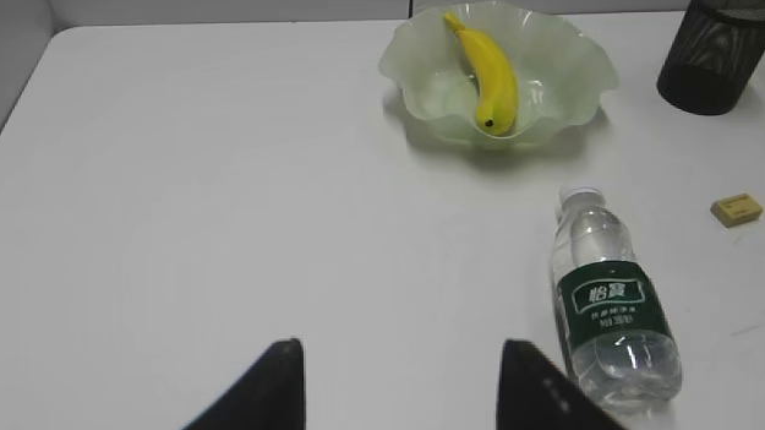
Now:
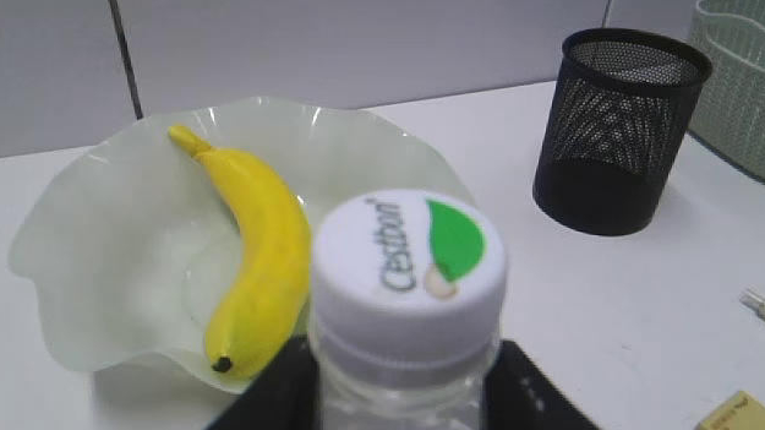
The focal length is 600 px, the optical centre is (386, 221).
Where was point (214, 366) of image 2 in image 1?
[486, 123]
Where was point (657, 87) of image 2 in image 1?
[749, 22]
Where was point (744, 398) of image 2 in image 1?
[745, 196]
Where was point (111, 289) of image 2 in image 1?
[416, 95]
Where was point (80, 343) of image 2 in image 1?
[415, 110]
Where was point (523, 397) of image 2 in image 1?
on the gripper
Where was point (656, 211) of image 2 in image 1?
[737, 103]
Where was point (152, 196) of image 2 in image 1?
[431, 52]
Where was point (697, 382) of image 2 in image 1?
[724, 190]
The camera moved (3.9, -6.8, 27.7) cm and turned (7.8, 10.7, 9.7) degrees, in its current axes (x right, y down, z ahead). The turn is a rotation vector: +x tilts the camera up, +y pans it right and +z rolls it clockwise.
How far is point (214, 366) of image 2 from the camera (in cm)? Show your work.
In image 1: (486, 123)
Lens distortion: small
Corrected for the turn = (486, 123) rotated by (-7.8, -10.7, -9.7) degrees = (362, 200)
Shift in y = 200 - 366 = -166 px
Pixels from centre = 200 - 221 = -21 px
Depth = (focal length * move down - pixels from centre * move ahead) / shift = (600 * (-6.8) - (-21) * 27.7) / (-166) = (-4080 - (-581.7)) / (-166) = -3498.3 / (-166) = 21.1 cm
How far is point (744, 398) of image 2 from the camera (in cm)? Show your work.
In image 1: (745, 196)
Lens distortion: small
Corrected for the turn = (745, 196) rotated by (-7.8, -10.7, -9.7) degrees = (605, 230)
Shift in y = 230 - 398 = -168 px
Pixels from centre = 230 - 221 = 9 px
Depth = (focal length * move down - pixels from centre * move ahead) / shift = (600 * (-6.8) - 9 * 27.7) / (-168) = (-4080 - 249.3) / (-168) = -4329.3 / (-168) = 25.8 cm
